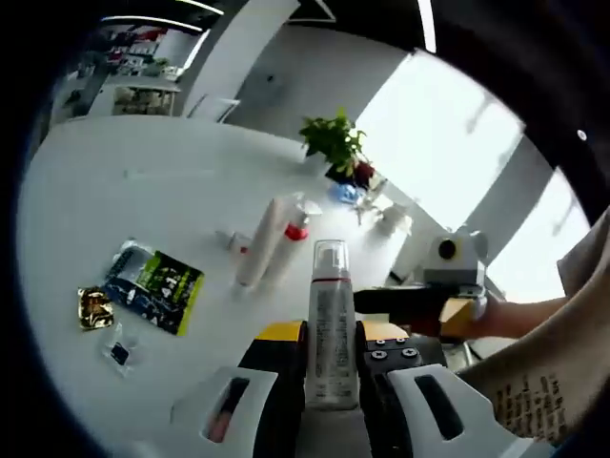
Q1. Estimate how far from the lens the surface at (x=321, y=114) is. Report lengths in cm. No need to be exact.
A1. 227 cm

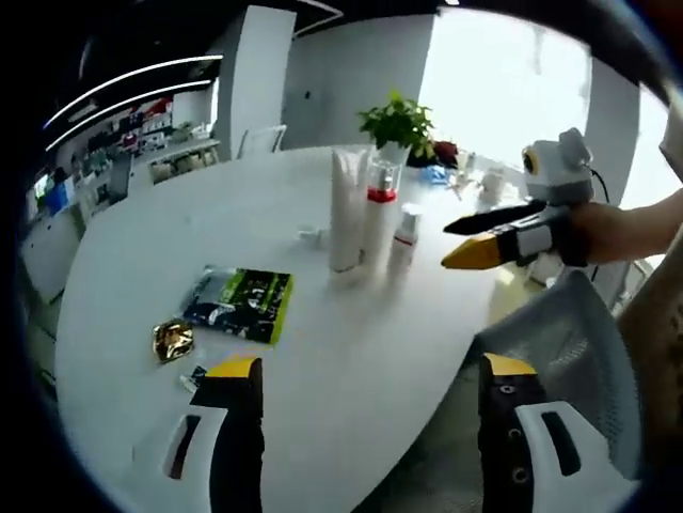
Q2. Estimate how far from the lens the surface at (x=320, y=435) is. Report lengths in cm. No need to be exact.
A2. 16 cm

